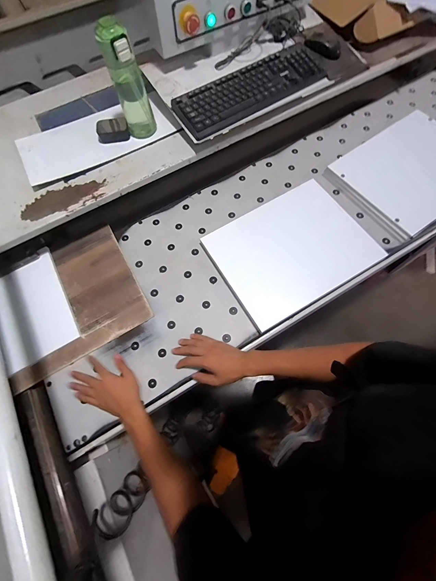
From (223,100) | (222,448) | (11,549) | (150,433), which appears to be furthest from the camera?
(222,448)

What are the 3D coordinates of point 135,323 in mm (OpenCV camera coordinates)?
(-205, 84, 632)

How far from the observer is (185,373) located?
585mm

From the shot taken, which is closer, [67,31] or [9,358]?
[9,358]

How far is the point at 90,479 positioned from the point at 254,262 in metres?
0.638

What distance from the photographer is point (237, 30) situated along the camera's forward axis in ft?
2.279

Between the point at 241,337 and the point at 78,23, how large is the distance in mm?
1232

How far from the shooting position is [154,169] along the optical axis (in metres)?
0.661

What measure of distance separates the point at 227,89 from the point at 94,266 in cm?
58.9

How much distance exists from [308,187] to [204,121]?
32.6 centimetres

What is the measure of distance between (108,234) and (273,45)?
73.9 centimetres

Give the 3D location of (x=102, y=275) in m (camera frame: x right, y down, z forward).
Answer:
(-0.311, -0.040, 0.679)

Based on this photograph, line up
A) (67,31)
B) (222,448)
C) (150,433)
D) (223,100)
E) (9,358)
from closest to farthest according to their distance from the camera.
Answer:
1. (150,433)
2. (9,358)
3. (223,100)
4. (67,31)
5. (222,448)

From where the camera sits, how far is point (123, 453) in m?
0.684

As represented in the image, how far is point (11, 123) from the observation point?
725mm

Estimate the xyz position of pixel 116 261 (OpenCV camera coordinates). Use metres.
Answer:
(-0.277, -0.080, 0.694)

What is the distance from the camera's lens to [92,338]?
62.4 cm

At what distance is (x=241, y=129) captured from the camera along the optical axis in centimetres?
67.9

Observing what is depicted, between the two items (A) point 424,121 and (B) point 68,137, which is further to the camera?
(A) point 424,121

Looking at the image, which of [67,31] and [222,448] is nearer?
[67,31]

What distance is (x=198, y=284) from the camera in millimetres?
666

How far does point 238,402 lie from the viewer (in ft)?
4.630

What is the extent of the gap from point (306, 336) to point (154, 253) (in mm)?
1083
